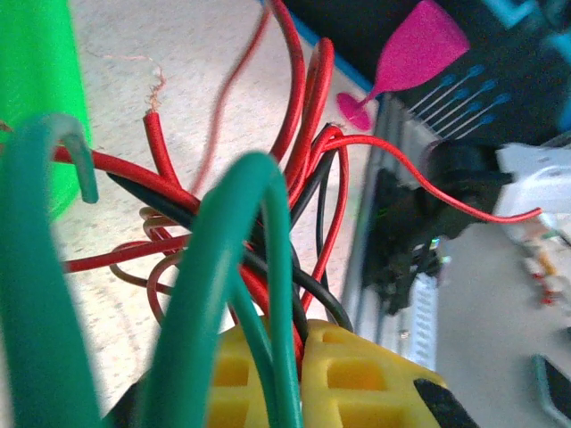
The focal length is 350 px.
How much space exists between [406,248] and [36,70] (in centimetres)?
37.2

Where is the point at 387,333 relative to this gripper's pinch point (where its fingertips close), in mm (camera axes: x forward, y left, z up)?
(277, -108, -95)

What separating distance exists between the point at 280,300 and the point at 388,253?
382mm

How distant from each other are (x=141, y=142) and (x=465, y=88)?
56.0 centimetres

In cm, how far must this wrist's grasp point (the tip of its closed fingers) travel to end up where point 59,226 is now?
21.7

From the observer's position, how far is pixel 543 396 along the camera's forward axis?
471mm

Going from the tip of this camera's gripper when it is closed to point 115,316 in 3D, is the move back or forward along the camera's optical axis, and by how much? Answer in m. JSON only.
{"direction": "forward", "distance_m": 0.141}

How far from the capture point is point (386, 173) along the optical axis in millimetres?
505

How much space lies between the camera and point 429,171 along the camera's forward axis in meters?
0.36

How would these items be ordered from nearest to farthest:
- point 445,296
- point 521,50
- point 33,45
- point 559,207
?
point 33,45 < point 559,207 < point 445,296 < point 521,50

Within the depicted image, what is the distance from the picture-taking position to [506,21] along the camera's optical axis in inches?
20.54

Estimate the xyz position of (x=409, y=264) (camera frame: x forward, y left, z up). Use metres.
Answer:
(0.406, -0.145, -0.060)

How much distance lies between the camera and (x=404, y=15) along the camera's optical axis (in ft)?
1.81

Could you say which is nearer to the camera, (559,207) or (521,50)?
(559,207)

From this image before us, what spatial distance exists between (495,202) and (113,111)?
0.36 m

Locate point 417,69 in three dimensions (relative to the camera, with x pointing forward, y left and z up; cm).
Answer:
(44.8, -17.1, 18.7)

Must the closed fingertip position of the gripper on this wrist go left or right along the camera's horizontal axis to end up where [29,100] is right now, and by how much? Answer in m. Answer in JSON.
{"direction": "left", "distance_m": 0.149}

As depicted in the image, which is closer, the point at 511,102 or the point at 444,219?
the point at 444,219

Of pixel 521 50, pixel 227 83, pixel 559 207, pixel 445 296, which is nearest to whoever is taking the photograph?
pixel 559 207

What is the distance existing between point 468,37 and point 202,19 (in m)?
0.42

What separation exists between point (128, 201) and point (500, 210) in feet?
1.12

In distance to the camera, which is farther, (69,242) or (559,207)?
(559,207)

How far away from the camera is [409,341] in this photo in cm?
38.2

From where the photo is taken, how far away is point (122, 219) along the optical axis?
266 mm

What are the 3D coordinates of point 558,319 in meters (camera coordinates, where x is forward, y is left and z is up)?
(0.628, -0.498, -0.194)

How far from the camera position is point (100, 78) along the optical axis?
31.1 centimetres

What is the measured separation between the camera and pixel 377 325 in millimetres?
368
